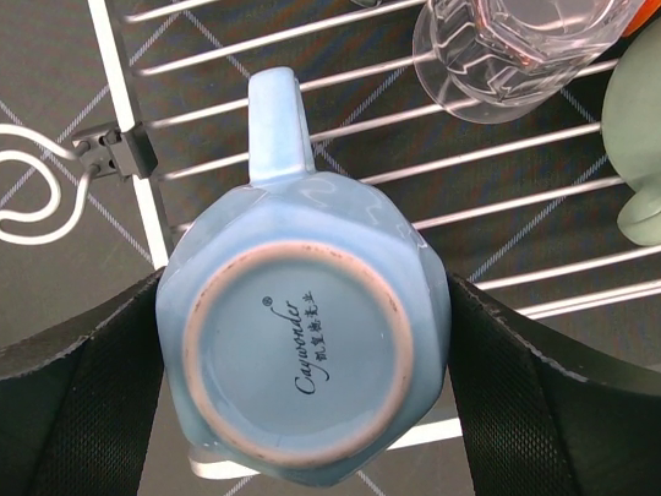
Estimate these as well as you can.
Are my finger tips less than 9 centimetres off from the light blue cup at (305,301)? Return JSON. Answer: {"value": true}
